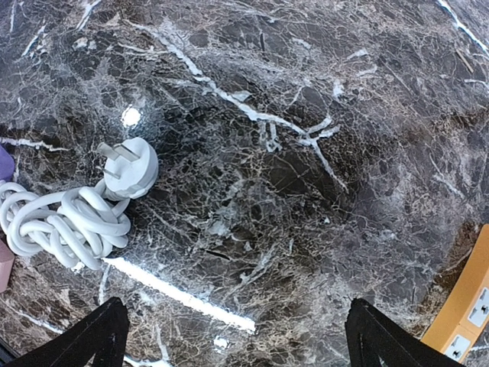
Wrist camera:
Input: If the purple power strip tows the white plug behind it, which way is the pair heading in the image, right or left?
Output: Left.
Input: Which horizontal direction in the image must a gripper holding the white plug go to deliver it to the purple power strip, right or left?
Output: Left.
